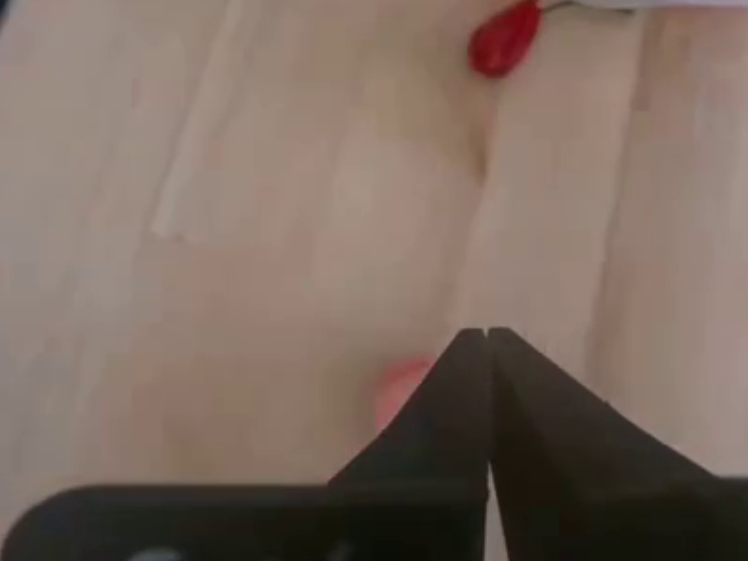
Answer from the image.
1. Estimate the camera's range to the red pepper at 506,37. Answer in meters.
Maybe 0.199 meters.
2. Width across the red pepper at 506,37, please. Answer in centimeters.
Probably around 1.7 centimeters.
